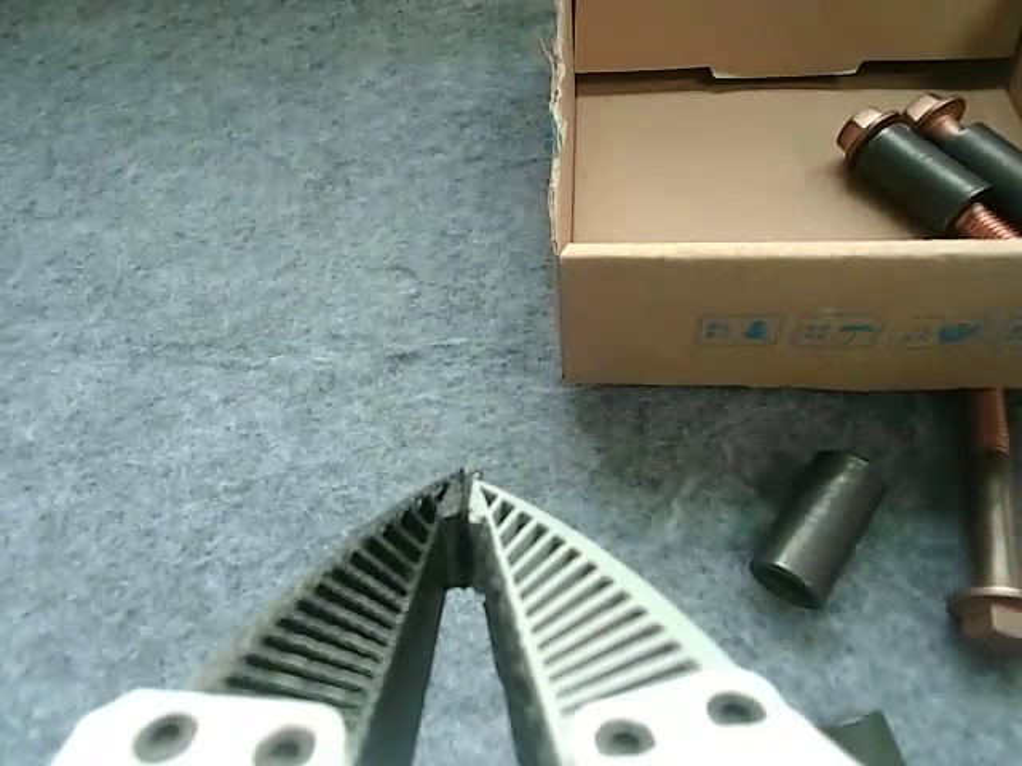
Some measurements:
* **straight-line distance the sleeve near (818, 529) to the bolt near (990, 535) (cm):** 4.0
* **depth at the sleeve (cm):** 16.3
* **longest side of the sleeve (cm):** 3.7
